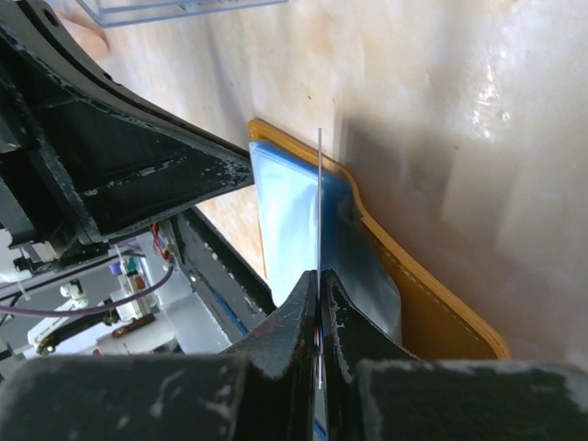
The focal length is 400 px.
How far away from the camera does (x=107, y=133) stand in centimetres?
18.4

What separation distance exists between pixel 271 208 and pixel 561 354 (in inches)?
5.16

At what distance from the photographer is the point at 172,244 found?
48.6cm

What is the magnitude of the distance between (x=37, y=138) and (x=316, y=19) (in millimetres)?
122

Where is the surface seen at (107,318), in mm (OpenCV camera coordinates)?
(-636, 337, 1421)

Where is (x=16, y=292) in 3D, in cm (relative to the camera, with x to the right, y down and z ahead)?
(-51.4, 13.4, 78.3)

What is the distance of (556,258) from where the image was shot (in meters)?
0.089

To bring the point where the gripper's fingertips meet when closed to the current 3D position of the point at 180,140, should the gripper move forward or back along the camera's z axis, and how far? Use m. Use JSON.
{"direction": "forward", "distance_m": 0.042}

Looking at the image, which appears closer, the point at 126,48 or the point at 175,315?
the point at 126,48

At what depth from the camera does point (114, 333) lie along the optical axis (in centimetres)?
96.9

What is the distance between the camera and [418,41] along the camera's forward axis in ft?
0.329

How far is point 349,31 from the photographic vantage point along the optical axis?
12.0 centimetres

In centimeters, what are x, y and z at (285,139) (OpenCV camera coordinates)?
(-0.3, -3.5, 17.4)

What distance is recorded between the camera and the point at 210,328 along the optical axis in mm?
501

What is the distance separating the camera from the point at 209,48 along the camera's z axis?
8.35 inches

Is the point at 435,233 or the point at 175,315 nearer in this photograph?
the point at 435,233

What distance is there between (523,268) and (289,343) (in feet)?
0.209

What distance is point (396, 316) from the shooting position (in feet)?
0.449

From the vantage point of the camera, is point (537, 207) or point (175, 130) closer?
point (537, 207)

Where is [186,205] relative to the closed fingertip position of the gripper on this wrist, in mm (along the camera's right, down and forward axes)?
(-63, -29, 55)

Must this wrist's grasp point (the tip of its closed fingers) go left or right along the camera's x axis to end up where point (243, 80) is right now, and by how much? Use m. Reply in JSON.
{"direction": "left", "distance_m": 0.034}

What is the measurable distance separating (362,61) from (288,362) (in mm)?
93

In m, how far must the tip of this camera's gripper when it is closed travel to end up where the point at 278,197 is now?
0.050

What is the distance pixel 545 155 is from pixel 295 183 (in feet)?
0.331

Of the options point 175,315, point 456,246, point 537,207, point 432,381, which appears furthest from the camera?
point 175,315

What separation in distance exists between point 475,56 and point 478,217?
0.135 feet

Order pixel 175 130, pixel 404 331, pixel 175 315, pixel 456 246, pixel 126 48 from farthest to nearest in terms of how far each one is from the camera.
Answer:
1. pixel 175 315
2. pixel 126 48
3. pixel 175 130
4. pixel 404 331
5. pixel 456 246
